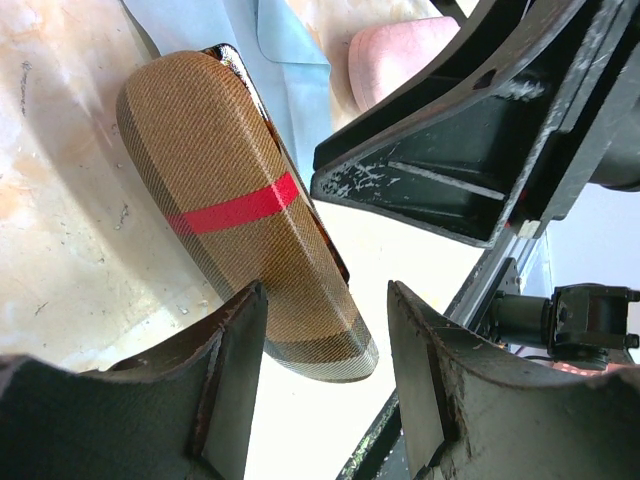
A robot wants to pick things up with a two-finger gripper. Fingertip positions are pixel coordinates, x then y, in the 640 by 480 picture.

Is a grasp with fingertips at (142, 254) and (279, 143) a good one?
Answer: Yes

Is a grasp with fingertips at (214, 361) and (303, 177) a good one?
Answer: Yes

